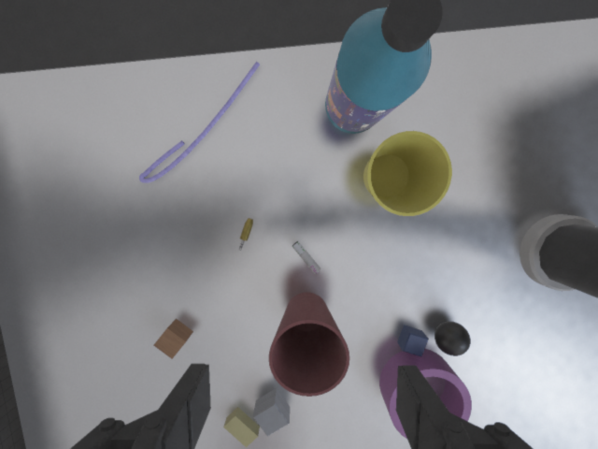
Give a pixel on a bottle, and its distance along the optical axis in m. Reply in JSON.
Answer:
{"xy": [381, 63], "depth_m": 0.210}

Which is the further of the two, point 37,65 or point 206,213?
point 37,65

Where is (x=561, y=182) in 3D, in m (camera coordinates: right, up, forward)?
(0.312, 0.049, 0.389)

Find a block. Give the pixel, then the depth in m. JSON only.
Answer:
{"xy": [412, 340], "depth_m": 0.389}

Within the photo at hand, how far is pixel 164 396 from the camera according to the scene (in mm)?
426

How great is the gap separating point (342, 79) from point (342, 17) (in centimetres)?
116.1

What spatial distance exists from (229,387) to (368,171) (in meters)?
0.326

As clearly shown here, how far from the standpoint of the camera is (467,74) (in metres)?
0.374

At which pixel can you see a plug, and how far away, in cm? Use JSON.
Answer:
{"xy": [246, 232], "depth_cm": 38.8}

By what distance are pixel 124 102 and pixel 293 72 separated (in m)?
0.199

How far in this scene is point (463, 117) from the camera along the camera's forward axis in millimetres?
380

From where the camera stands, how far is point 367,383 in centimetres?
42.2

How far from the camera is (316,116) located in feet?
1.249

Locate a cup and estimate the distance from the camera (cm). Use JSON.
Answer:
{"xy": [308, 348], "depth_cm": 37.5}

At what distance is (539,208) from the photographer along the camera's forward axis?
15.46 inches

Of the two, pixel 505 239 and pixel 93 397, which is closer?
pixel 505 239

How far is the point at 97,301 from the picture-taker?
0.410 metres

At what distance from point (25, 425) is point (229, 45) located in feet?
4.000

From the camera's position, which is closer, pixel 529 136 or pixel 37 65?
pixel 529 136

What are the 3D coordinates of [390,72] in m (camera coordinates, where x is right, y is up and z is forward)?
(0.060, 0.099, 0.214)

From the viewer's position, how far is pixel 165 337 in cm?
38.6

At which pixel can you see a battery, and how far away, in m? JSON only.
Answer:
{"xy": [306, 257], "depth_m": 0.391}
